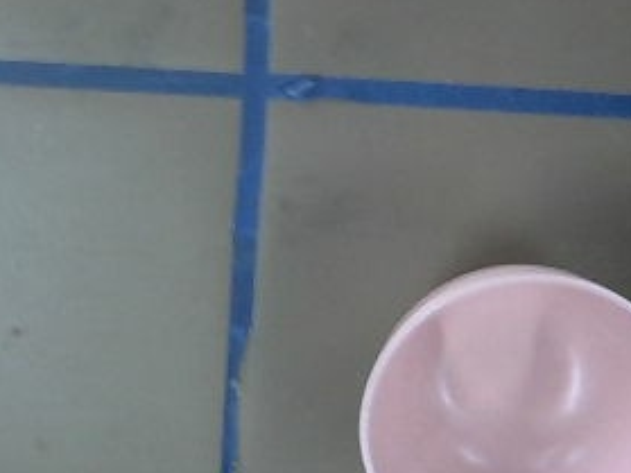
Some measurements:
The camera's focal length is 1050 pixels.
viewer distance to pixel column 132, row 254:
17 in.
camera depth of pixel column 39, row 32:
16 in.
pixel column 586, row 66 z distance from camera:
16 in.
camera range to pixel column 582, row 322:
16 in.
depth reading for pixel column 317, row 30:
16 in.
pixel column 188, row 98 depth value:
16 in.
